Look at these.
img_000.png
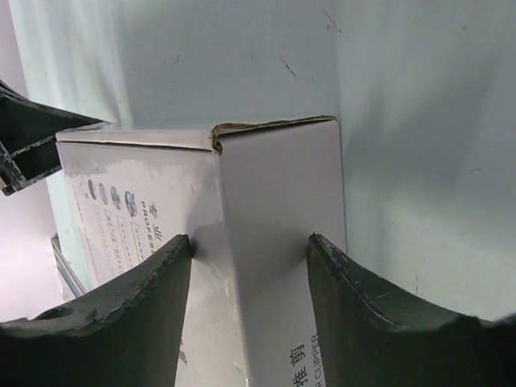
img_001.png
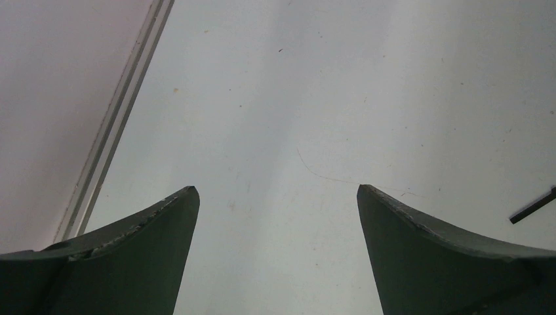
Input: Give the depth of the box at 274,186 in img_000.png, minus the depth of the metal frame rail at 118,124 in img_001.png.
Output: -26.8 centimeters
